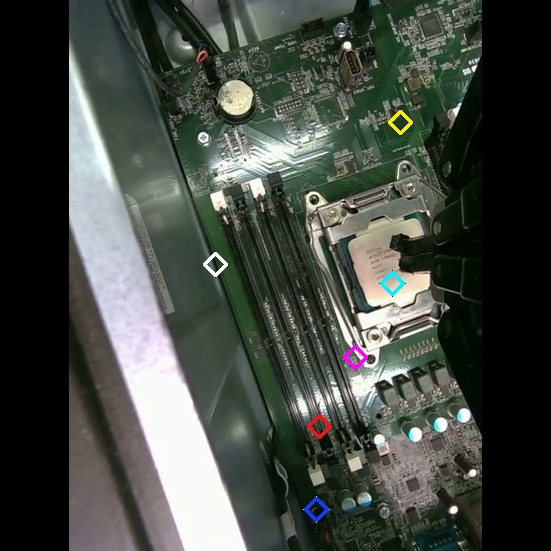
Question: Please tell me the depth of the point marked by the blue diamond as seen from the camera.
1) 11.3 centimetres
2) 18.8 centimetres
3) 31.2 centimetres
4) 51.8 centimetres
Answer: 2) 18.8 centimetres

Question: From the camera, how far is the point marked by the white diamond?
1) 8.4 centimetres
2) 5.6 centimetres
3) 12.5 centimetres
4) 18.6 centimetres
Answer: 4) 18.6 centimetres

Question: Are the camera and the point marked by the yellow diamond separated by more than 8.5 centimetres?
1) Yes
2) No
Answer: 1) Yes

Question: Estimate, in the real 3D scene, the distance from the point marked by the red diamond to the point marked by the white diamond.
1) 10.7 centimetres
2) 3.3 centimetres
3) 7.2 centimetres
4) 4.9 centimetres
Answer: 1) 10.7 centimetres

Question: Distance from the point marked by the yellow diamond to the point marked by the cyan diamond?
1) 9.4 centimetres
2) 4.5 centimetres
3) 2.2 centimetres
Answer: 1) 9.4 centimetres

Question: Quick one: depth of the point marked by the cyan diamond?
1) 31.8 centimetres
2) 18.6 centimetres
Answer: 2) 18.6 centimetres

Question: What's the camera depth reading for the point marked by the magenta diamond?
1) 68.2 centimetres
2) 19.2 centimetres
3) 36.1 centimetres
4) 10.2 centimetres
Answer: 2) 19.2 centimetres

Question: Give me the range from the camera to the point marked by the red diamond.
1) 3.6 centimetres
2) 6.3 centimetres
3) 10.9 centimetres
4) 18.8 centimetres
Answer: 4) 18.8 centimetres

